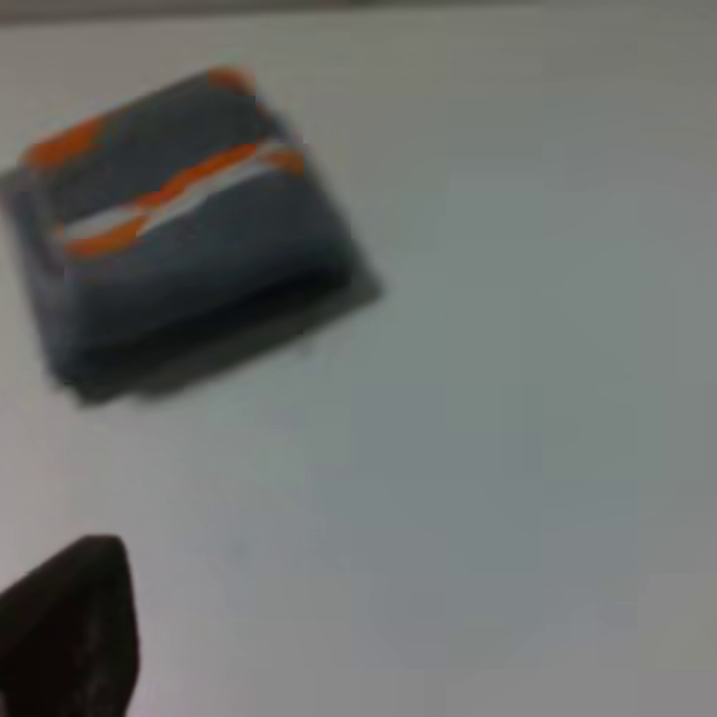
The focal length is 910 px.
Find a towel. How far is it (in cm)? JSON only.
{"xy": [178, 230], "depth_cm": 48.6}
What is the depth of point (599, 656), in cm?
39.5
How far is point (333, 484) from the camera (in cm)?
44.6
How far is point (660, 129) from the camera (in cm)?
57.6
